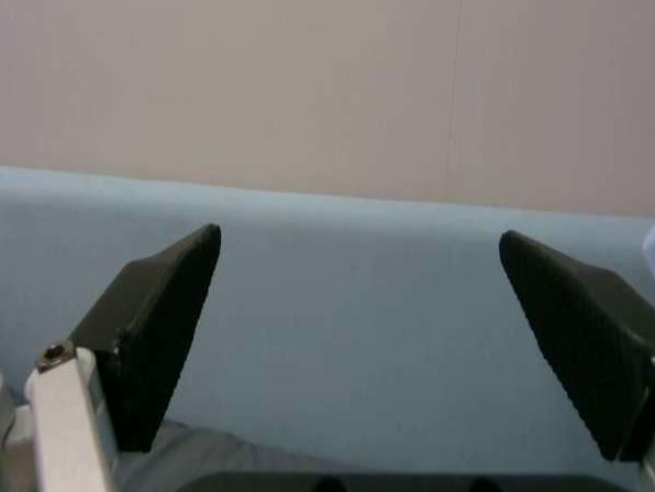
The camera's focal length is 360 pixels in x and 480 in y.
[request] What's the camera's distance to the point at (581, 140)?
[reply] 28.0 inches
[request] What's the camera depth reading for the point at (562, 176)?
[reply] 28.7 inches
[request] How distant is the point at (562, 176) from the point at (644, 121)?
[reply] 6.3 inches
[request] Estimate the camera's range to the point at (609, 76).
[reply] 26.7 inches
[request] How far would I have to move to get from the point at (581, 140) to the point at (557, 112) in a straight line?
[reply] 2.6 inches
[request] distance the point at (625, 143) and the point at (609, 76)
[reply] 4.2 inches
